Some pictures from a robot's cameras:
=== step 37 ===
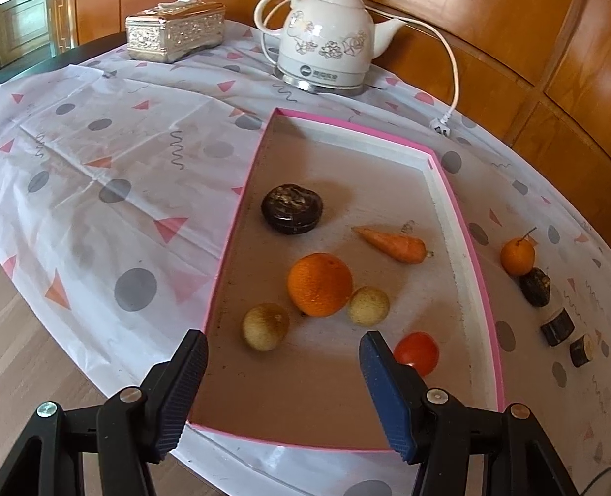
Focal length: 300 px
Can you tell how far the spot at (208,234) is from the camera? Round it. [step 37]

21 centimetres

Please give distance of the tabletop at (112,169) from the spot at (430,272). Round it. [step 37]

30 centimetres

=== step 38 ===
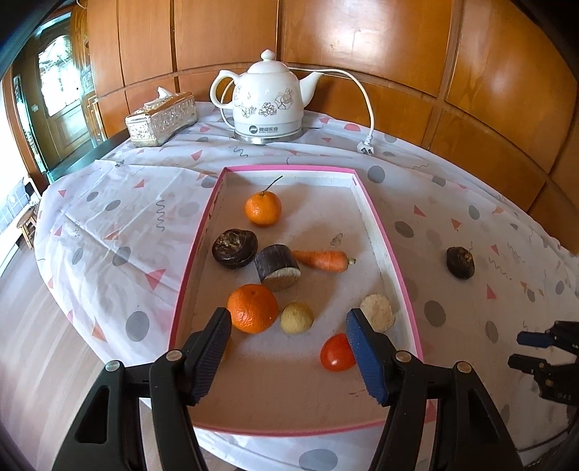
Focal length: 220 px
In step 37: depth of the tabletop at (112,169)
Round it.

23 centimetres

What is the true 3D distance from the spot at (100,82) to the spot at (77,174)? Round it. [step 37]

25 centimetres

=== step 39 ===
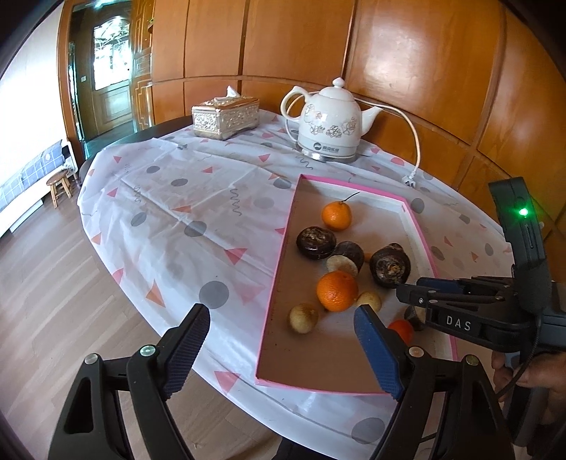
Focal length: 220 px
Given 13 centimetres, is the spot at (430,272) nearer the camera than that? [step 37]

nope

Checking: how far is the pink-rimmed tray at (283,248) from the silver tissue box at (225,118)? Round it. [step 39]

44 centimetres

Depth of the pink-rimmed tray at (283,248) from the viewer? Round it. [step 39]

22 centimetres

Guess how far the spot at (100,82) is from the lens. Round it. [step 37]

35 centimetres

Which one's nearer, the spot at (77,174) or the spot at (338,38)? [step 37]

the spot at (77,174)

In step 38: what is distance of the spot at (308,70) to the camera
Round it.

39 centimetres

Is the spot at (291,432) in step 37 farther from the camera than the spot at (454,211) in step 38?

nope

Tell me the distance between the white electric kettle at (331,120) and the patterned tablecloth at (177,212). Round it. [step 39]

35 centimetres

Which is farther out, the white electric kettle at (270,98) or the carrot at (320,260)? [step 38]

the white electric kettle

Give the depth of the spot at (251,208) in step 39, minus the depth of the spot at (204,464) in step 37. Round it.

17 centimetres

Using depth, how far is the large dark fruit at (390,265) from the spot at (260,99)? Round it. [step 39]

70 centimetres

